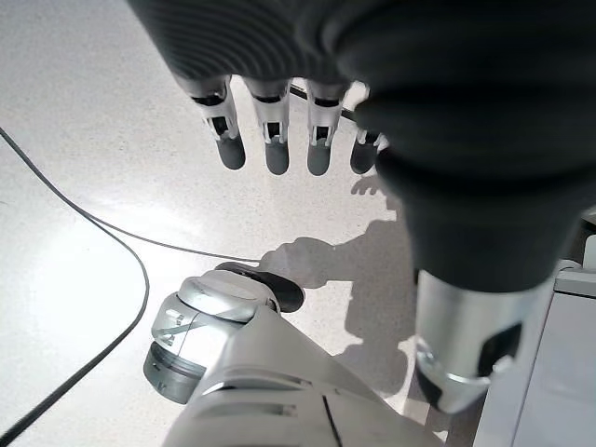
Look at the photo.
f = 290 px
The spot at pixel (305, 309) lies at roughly 65 cm from the camera.
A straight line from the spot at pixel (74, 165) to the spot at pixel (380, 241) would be 67 cm long.
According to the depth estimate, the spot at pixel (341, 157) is 67 cm from the camera.
